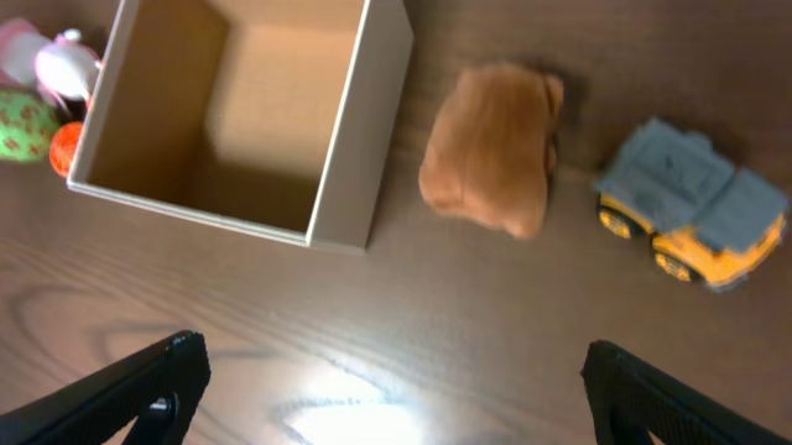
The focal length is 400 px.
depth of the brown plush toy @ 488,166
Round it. Somewhere near 9 inches.
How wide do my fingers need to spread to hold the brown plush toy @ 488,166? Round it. That'd be about 3 inches.
